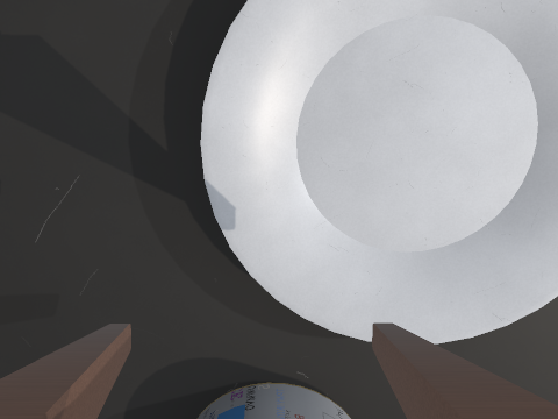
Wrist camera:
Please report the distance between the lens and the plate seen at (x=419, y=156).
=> 20.3 cm
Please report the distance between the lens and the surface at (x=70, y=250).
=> 22.0 cm
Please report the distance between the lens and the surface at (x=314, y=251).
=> 20.9 cm
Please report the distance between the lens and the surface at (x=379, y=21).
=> 18.8 cm
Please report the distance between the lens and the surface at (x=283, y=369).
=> 23.7 cm
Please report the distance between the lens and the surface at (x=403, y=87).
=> 19.5 cm
